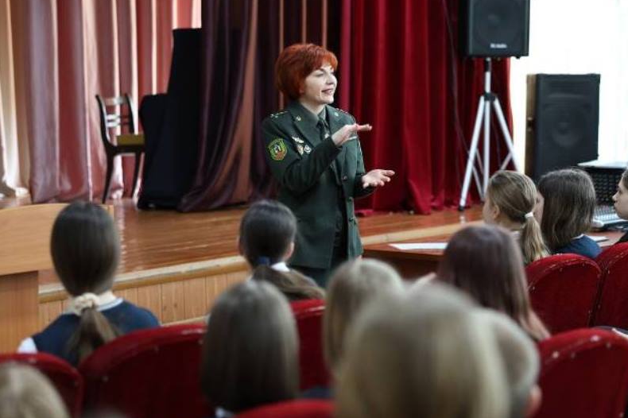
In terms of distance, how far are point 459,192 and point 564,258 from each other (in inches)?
188

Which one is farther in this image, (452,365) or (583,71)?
(583,71)

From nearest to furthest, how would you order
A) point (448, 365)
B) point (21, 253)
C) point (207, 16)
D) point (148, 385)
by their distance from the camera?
point (448, 365) → point (148, 385) → point (21, 253) → point (207, 16)

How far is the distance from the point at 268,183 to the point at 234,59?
0.88 m

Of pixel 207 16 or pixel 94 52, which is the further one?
pixel 94 52

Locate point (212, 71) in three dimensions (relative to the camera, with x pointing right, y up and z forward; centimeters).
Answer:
(-66, 89, 726)

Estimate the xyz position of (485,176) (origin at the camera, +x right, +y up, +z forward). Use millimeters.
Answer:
(1197, 225, 7767)

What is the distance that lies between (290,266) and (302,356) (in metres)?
1.47

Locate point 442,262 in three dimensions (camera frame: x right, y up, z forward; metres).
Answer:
(0.26, -0.11, 2.28)

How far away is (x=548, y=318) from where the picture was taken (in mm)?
3388

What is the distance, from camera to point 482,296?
2.21 m

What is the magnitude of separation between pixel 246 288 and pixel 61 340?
29.4 inches

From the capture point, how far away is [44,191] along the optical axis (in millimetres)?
8374

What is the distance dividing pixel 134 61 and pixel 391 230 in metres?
3.62

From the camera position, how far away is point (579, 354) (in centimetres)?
213

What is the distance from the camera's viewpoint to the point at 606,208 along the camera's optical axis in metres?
5.78

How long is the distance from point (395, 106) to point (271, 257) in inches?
195

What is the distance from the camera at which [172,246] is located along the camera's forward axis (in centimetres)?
545

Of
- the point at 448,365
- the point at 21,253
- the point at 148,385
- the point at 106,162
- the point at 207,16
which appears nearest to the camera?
the point at 448,365

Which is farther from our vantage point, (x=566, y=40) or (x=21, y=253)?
(x=566, y=40)

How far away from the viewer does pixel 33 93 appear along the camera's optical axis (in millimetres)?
8364

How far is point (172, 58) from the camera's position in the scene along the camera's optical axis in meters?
7.54

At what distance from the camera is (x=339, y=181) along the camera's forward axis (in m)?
3.97
